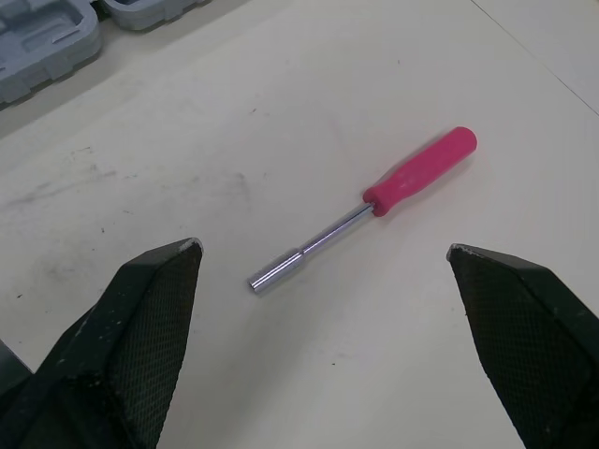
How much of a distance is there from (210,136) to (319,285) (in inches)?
4.30

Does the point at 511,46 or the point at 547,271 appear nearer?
the point at 547,271

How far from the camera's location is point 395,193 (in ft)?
0.717

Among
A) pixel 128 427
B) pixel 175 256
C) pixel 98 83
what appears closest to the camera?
pixel 128 427

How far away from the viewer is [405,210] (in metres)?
0.230

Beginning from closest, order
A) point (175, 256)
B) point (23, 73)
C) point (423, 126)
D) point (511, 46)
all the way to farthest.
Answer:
point (175, 256) < point (23, 73) < point (423, 126) < point (511, 46)

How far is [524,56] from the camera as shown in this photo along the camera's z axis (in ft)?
0.967

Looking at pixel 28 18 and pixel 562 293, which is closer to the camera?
pixel 562 293

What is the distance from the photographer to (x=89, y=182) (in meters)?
0.198

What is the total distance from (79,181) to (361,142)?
0.548ft

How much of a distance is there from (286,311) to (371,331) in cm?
4.8

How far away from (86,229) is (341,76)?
183 millimetres

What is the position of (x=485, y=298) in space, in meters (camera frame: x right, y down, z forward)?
(0.043, 0.016, 0.084)

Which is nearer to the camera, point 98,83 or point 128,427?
point 128,427

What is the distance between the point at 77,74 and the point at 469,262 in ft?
0.755

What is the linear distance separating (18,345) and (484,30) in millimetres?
374

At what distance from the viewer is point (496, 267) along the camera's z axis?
7.9cm

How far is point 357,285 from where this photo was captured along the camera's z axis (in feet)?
0.693

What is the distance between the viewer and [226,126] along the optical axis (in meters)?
0.222

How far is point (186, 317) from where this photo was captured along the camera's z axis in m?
0.089

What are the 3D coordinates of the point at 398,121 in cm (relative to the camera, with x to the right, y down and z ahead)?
(6.6, -7.2, 24.8)

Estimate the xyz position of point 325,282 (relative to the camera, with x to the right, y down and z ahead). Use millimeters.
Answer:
(14, 31, 208)

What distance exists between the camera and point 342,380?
195 mm
